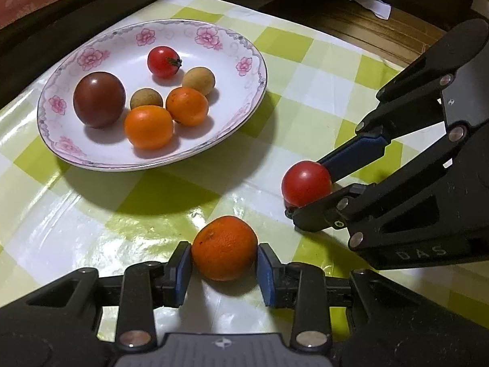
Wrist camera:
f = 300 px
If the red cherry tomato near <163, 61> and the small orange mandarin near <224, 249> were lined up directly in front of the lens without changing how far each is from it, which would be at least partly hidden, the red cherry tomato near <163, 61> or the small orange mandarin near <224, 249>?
the red cherry tomato

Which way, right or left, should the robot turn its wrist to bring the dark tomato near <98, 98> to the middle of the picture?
left

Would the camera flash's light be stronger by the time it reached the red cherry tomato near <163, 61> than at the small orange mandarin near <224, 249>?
no

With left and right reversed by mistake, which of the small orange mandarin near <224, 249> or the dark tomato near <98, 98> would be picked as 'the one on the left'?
the small orange mandarin

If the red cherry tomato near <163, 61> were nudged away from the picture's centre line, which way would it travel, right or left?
left

